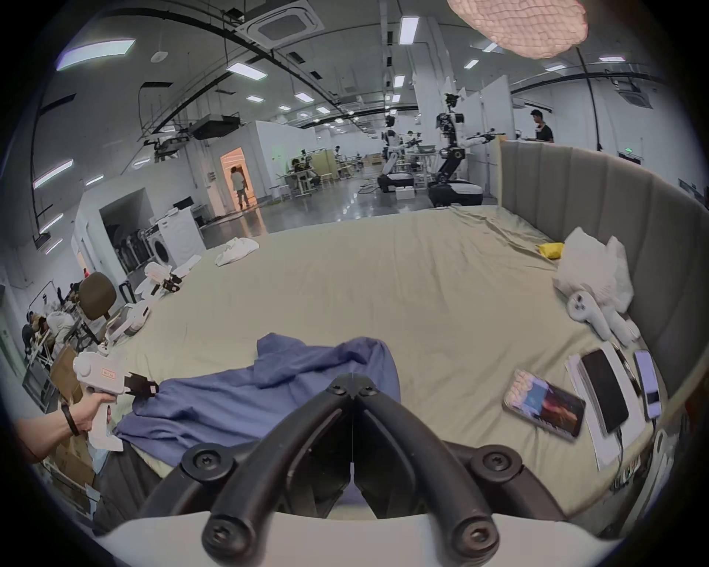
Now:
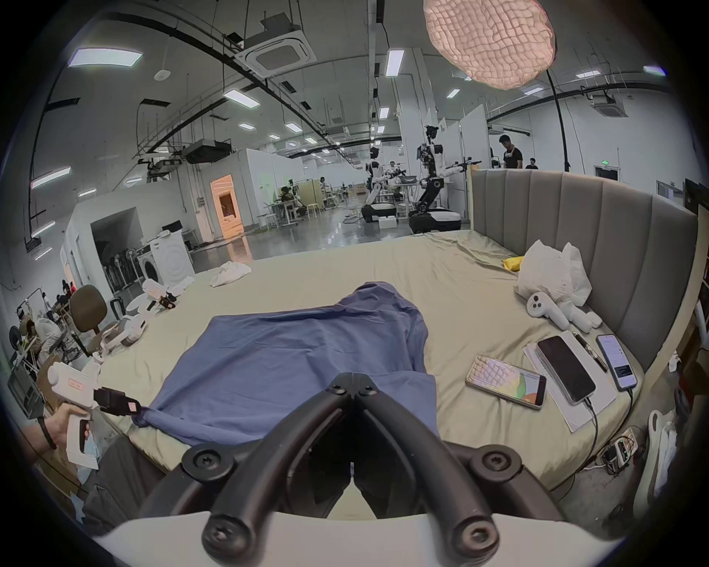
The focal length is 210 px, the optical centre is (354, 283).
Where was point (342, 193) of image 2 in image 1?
[357, 163]
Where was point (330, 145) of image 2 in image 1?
[343, 114]
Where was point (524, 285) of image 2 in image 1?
[565, 280]
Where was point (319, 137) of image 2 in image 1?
[332, 106]
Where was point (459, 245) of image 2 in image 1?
[489, 222]
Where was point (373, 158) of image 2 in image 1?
[389, 127]
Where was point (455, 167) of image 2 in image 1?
[476, 138]
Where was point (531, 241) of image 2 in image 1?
[571, 227]
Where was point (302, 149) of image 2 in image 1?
[314, 119]
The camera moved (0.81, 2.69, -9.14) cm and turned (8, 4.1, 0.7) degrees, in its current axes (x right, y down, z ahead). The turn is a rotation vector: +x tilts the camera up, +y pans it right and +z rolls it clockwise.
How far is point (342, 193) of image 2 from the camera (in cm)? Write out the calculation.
Same point in image 1: (357, 163)
Lens distortion: too large to triangulate
Depth by eye ≈ 682.6 cm
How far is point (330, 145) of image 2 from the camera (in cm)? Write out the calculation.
Same point in image 1: (343, 114)
Lens distortion: too large to triangulate
Depth by eye ≈ 649.7 cm
